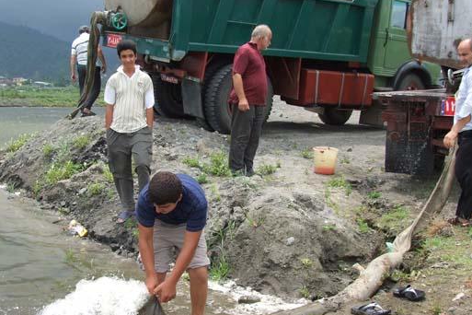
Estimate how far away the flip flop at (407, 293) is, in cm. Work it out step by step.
Opposite edges: (393, 290), (425, 299)
True size ≈ 26.6 cm
Size in pixels = √((425 - 393)² + (299 - 290)²) = 33 px
Focal length ≈ 650 px
Depth = focal length · true size / size in pixels = 650 · 26.6 / 33 = 523.9 cm
